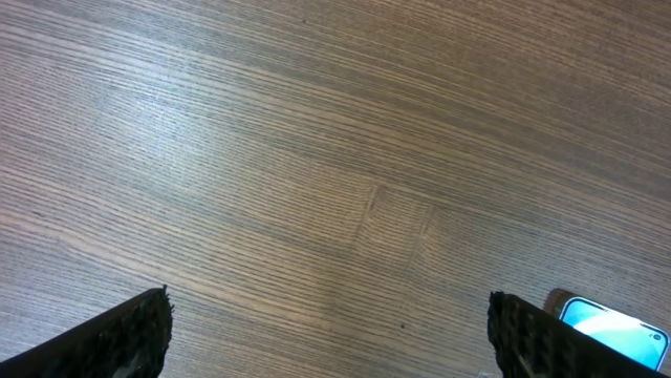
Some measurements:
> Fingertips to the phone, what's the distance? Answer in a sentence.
The phone lies roughly 23.0 cm from the fingertips.
